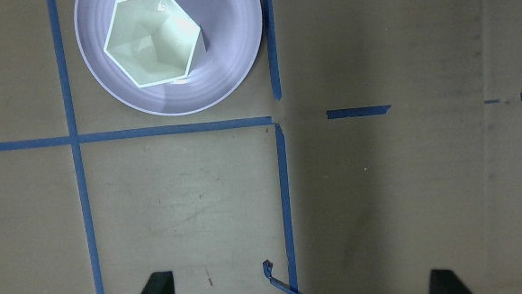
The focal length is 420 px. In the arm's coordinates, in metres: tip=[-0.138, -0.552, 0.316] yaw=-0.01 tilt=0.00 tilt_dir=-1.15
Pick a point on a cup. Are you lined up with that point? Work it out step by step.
Cup: pixel (152, 42)
Going straight down, the gripper lands at: (283, 141)
Offset right in the picture: about -0.143 m
Offset up in the picture: about 0.116 m
Picture right, in the arm's axes = (cos(yaw), sin(yaw)) = (cos(-0.01), sin(-0.01)) = (1.000, -0.010)
Picture up, in the arm's axes = (-sin(yaw), cos(yaw)) = (0.010, 1.000)
Move = offset right * picture right + offset up * picture up = -0.143 * (1.000, -0.010) + 0.116 * (0.010, 1.000) = (-0.142, 0.117) m
Goal = tip + move = (-0.138, -0.552) + (-0.142, 0.117) = (-0.280, -0.435) m
Length of the move = sqrt((-0.142)^2 + 0.117^2) = 0.184 m
Lined up (within 0.02 m)? 0.184 >= 0.02, so no
